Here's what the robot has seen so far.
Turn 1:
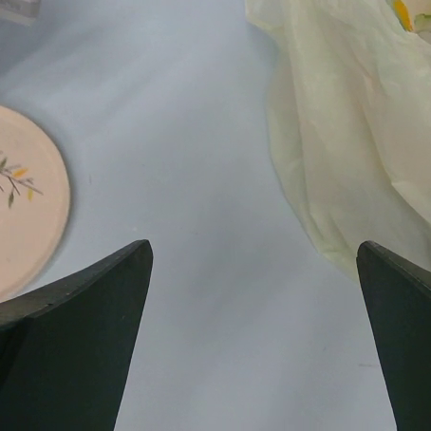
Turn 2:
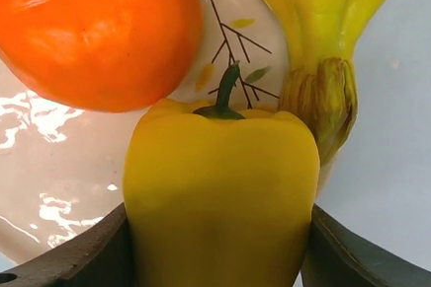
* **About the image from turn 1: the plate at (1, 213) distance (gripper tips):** 31.9 centimetres
